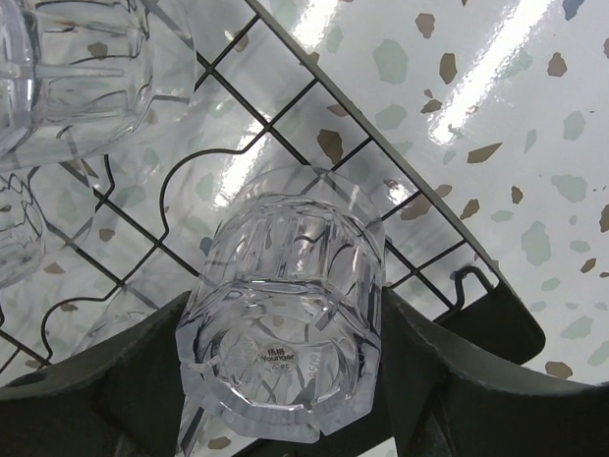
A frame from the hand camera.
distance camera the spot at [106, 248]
Around 0.238 m.
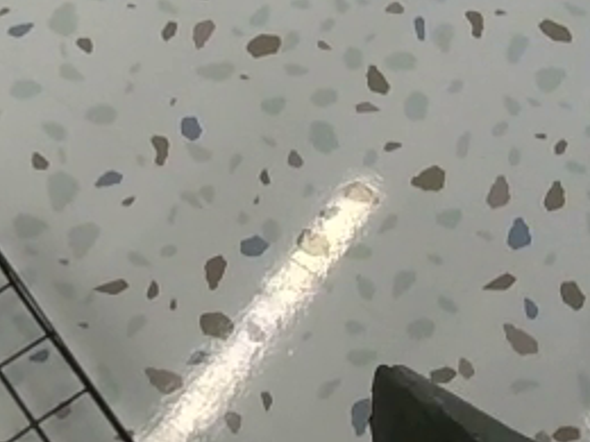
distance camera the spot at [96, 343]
Around 0.466 m.
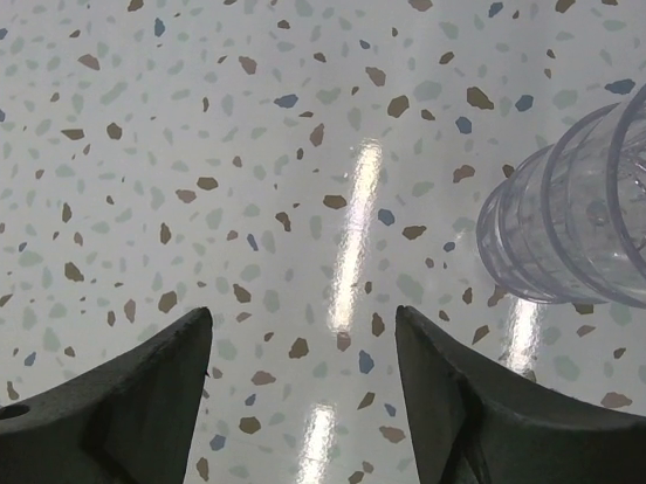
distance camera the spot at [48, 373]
Around 0.429 m.
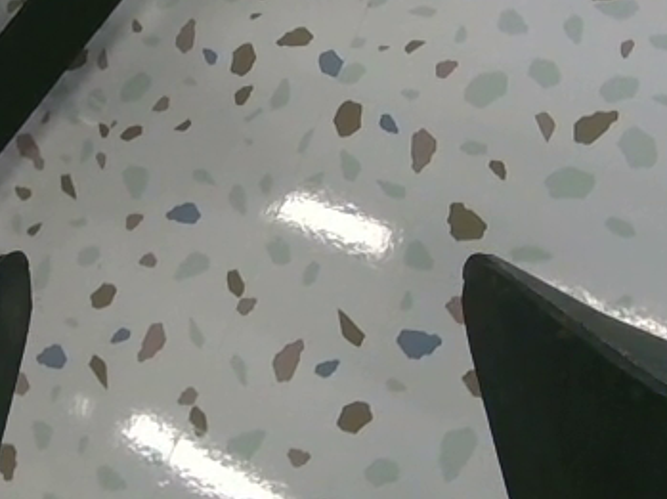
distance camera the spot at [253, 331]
Around 0.359 m.
